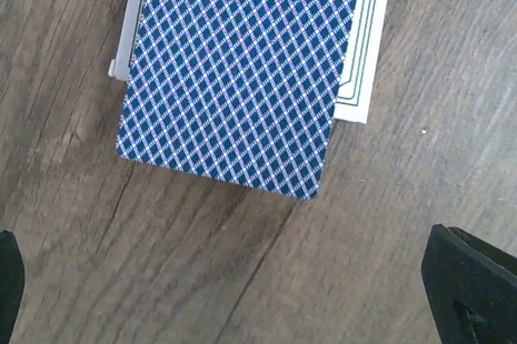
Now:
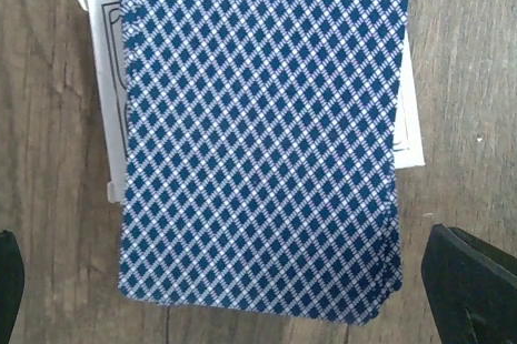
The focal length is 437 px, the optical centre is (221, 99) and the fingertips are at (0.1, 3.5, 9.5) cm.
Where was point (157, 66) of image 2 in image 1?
out of view
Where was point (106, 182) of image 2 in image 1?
[111, 63]
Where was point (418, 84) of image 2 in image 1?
[386, 68]
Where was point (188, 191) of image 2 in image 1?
[180, 74]
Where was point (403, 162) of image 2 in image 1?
[348, 115]
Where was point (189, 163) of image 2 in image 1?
[184, 52]
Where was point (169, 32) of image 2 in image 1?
out of view
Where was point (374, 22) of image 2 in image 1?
out of view
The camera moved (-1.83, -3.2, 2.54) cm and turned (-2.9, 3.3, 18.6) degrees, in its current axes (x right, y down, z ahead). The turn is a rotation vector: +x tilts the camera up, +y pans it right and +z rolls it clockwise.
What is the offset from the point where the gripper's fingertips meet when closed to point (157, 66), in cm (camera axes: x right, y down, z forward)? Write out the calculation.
Same point in image 1: out of view, so can't triangulate
Depth ≈ 10.2 cm
Right of the camera = (x - centre x) * depth / focal length = (157 - 221) * 10.2 / 437 = -1.5 cm
Down from the camera = (y - centre y) * depth / focal length = (66 - 99) * 10.2 / 437 = -0.8 cm
From the fingertips = (right, down, depth) - fingertips = (-1.5, -0.8, 10.2) - (0.1, 3.5, 9.5) = (-1.6, -4.3, 0.7) cm
Is that point where the fingertips would close? no
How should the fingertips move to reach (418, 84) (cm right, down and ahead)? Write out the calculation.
Same point in image 1: (386, 68)
Lens distortion: small
Corrected for the turn = (386, 68) rotated by (2.9, -3.3, -18.6) degrees = (338, 0)
Parallax in y = 0 - 84 = -84 px
Pixels from centre = 0 - 99 = -99 px
Depth = (focal length * move down - pixels from centre * move ahead) / parallax = (437 * (-3.2) - (-99) * 2.54) / (-84) = (-1398.4 - (-251.46)) / (-84) = -1146.94 / (-84) = 13.7 cm
Right of the camera = (x - centre x) * depth / focal length = (418 - 221) * 13.7 / 437 = 6.2 cm
Down from the camera = (y - centre y) * depth / focal length = (84 - 99) * 13.7 / 437 = -0.5 cm
From the fingertips = (right, down, depth) - fingertips = (6.2, -0.5, 13.7) - (0.1, 3.5, 9.5) = (6.1, -4.0, 4.2) cm
Is that point where the fingertips would close? no
